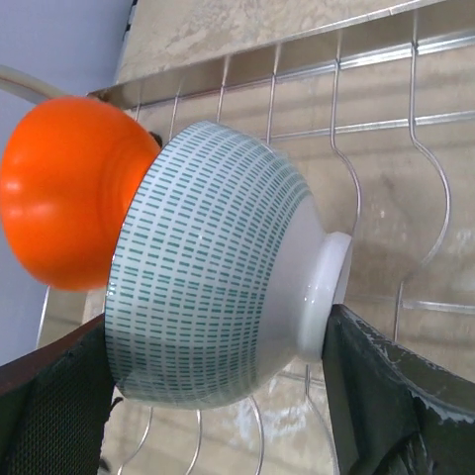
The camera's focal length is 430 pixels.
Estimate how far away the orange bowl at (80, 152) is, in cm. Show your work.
True size ≈ 9.3 cm
Edge pixels: (32, 275), (101, 102)
Apparent size = √((101 − 32)² + (275 − 102)²) = 186 px
Depth = focal length × true size / apparent size = 430 × 9.3 / 186 = 21.5 cm
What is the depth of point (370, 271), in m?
0.239
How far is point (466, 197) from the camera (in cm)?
21.8
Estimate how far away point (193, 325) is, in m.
0.116
